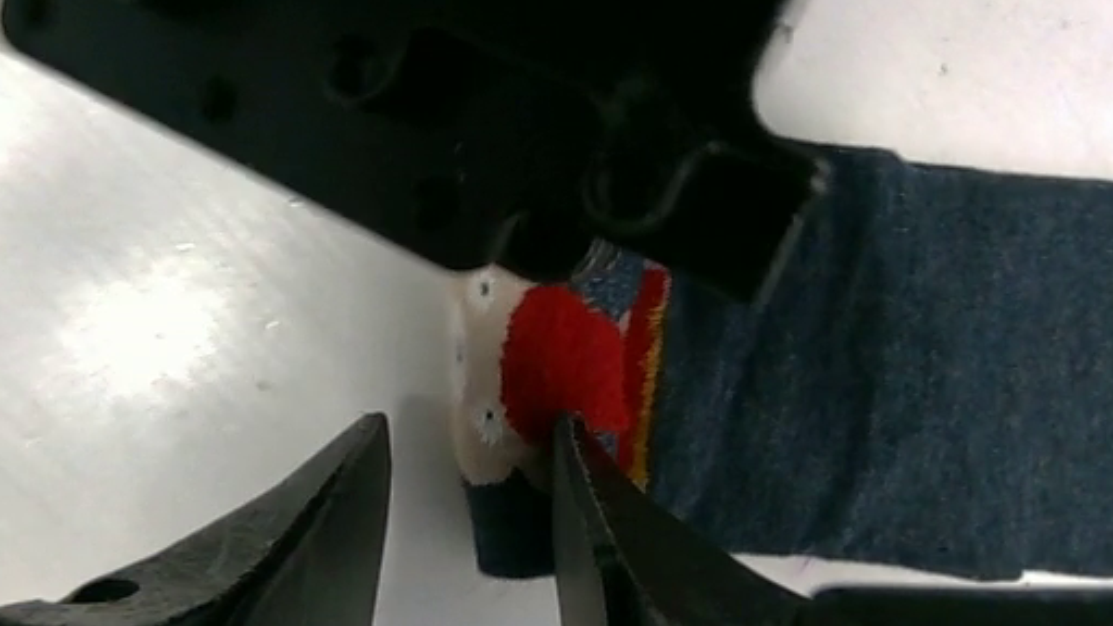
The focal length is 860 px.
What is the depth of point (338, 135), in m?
0.063
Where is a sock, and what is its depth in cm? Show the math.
Pixel: (942, 398)
Edge pixels: (814, 211), (814, 555)
Size in pixels = 555 - 211 = 344 px
Actual size: about 6.6 cm
Distance = focal length * actual size / size in pixels = 860 * 6.6 / 344 = 16.5 cm
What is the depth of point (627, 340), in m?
0.156
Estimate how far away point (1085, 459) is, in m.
0.173
